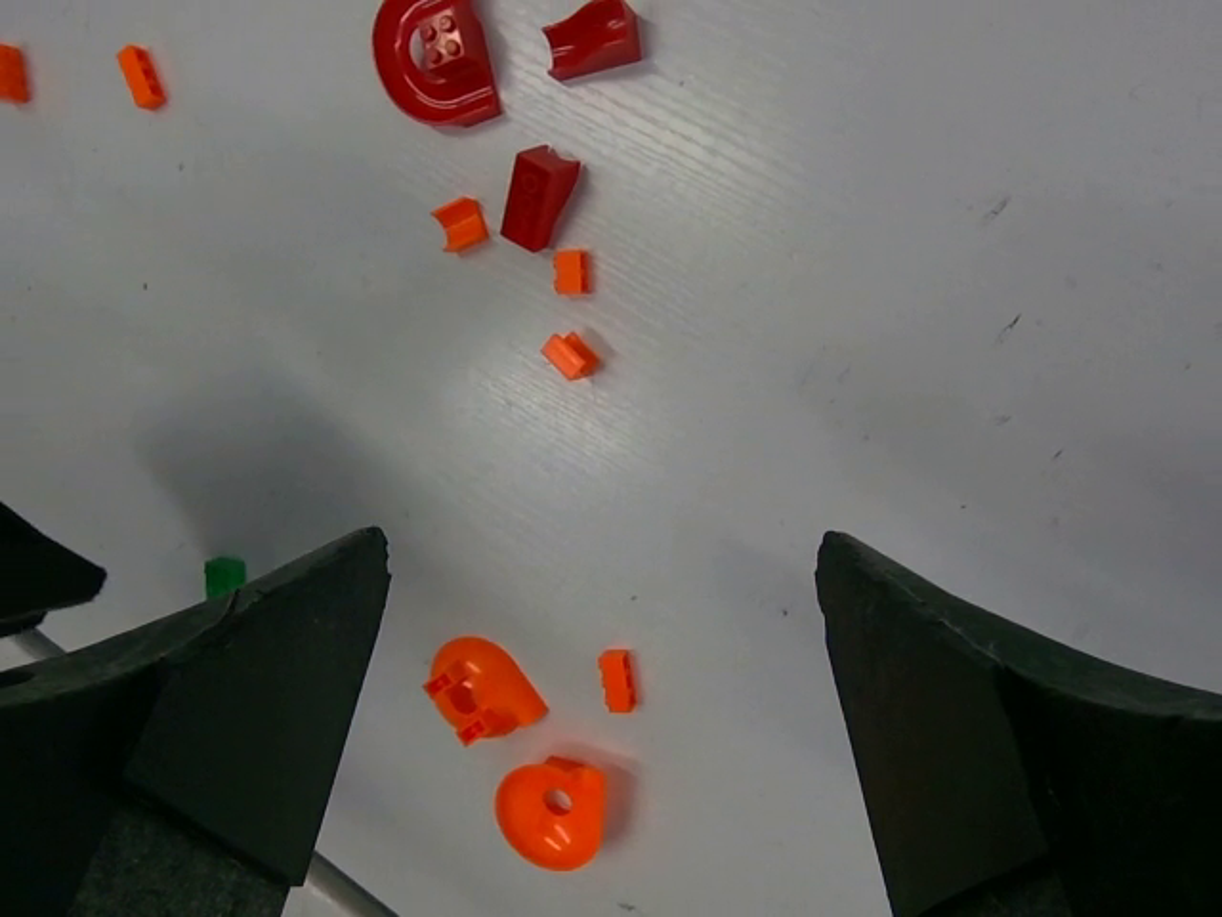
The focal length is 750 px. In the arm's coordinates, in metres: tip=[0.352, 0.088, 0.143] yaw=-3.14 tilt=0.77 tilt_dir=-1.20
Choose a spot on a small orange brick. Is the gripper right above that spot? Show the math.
Small orange brick: at (138, 67)
Going straight down, the gripper lands at: (734, 449)
Gap right in the picture: about -0.261 m
Gap up in the picture: about 0.154 m
Picture right, in the arm's axes = (cos(yaw), sin(yaw)) = (cos(-3.14), sin(-3.14)) = (-1.000, -0.002)
Picture up, in the arm's axes = (-sin(yaw), cos(yaw)) = (0.002, -1.000)
Move = gap right * picture right + gap up * picture up = -0.261 * (-1.000, -0.002) + 0.154 * (0.002, -1.000) = (0.261, -0.153) m
Goal = tip + move = (0.352, 0.088) + (0.261, -0.153) = (0.613, -0.065) m
Distance to move = sqrt(0.261^2 + (-0.153)^2) = 0.303 m
Lined up (within 0.02 m)? 0.303 >= 0.02, so no
